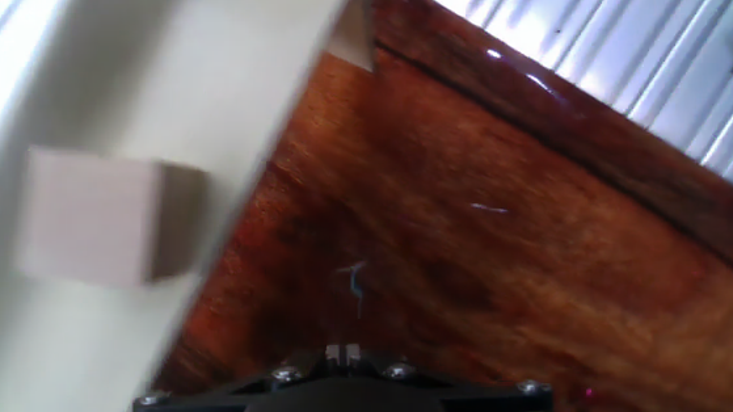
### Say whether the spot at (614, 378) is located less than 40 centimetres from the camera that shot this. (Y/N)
N

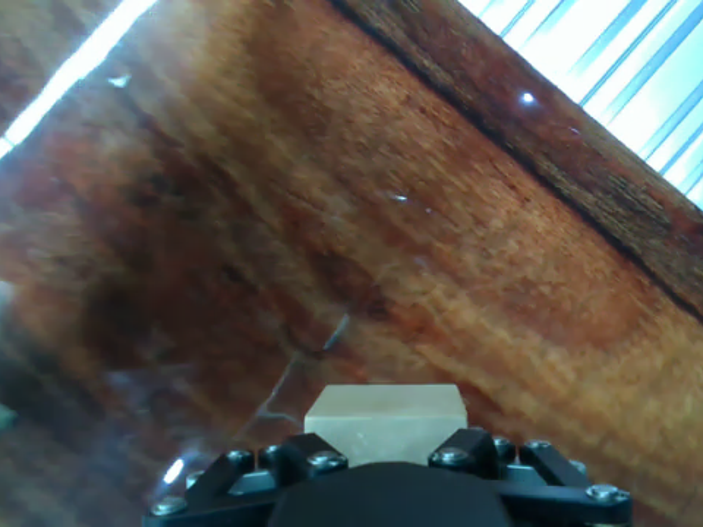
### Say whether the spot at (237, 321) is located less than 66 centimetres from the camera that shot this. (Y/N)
Y

